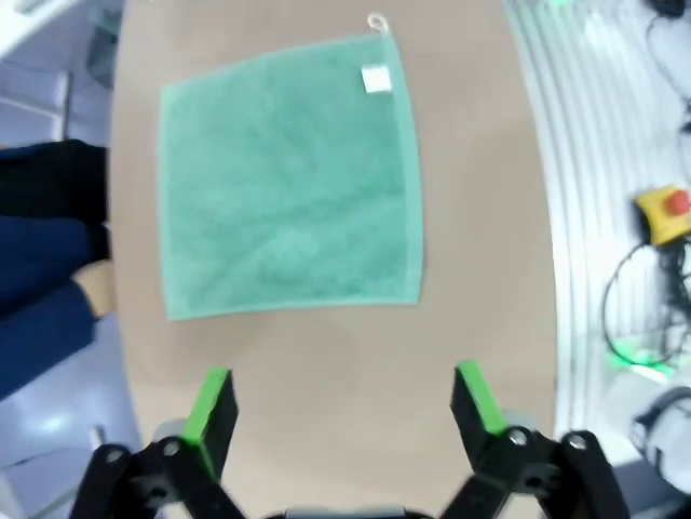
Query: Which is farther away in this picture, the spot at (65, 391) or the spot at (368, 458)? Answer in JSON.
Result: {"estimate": "spot at (65, 391)"}
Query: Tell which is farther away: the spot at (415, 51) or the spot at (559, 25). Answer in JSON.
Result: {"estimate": "spot at (559, 25)"}
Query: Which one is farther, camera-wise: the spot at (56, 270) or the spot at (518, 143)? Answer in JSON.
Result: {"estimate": "spot at (56, 270)"}
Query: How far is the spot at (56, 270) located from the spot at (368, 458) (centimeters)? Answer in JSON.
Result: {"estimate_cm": 57.9}
